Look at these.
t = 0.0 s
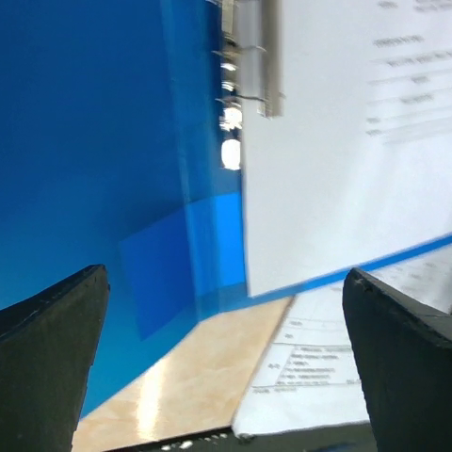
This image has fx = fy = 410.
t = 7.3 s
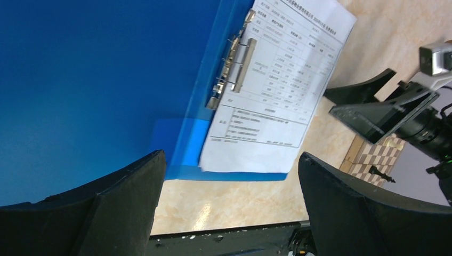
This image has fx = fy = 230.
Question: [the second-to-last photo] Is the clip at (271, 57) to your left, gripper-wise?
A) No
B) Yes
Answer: A

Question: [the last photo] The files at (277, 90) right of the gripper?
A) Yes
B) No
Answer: A

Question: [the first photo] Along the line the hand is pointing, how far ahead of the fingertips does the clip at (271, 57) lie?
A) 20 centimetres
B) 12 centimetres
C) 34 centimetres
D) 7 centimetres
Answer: B

